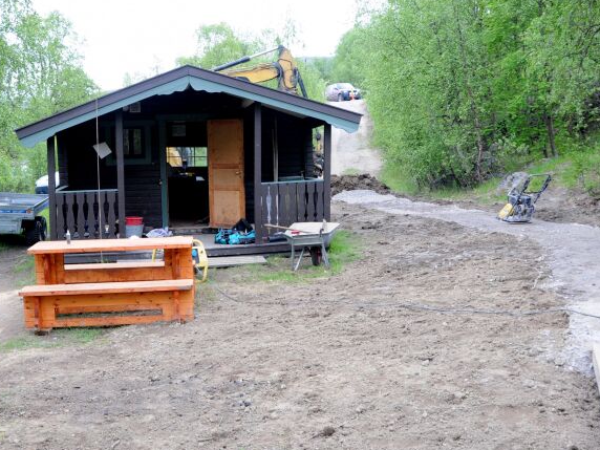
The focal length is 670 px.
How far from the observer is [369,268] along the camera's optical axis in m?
10.2

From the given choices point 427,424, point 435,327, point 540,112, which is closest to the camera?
point 427,424

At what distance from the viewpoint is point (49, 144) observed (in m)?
11.3

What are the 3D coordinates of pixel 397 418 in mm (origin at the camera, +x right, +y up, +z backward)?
(667, -1327, -4608)

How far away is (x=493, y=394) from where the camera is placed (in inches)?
189

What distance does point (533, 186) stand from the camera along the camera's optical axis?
711 inches

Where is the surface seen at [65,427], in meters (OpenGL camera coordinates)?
(-1.72, -1.49, -4.91)

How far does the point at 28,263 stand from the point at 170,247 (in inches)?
234

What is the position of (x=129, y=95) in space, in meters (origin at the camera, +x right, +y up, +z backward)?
(-2.74, 2.07, -10.83)

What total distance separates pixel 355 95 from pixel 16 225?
41593 millimetres

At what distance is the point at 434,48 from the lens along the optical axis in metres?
21.4

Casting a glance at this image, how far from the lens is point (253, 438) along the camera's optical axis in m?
4.50

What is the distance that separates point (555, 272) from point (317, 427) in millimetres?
4775

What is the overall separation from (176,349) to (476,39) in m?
17.5

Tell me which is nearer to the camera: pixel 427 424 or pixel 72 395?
pixel 427 424

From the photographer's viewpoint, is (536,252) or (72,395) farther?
(536,252)

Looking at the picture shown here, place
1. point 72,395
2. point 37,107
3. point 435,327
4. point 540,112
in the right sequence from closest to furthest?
1. point 72,395
2. point 435,327
3. point 37,107
4. point 540,112

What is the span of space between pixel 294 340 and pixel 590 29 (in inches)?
408

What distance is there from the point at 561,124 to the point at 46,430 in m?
21.4

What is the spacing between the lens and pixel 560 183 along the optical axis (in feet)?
57.4

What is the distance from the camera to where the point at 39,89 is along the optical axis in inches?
924

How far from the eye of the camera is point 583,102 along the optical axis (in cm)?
1743

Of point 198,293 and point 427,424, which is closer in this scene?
point 427,424
